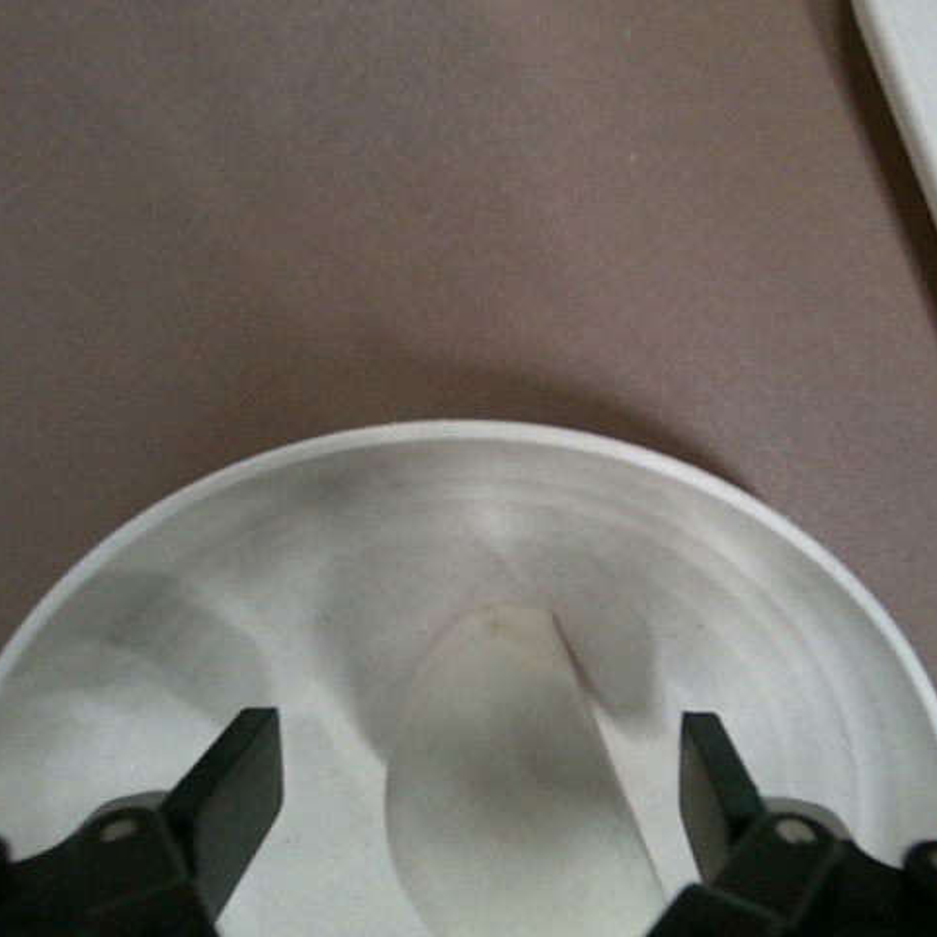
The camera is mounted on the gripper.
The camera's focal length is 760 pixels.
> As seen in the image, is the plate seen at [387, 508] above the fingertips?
yes
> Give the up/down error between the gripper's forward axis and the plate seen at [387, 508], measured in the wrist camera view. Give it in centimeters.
5.7 up
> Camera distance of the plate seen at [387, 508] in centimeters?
14.8
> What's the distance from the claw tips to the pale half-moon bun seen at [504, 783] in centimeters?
3.5
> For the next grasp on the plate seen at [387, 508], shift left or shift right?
left
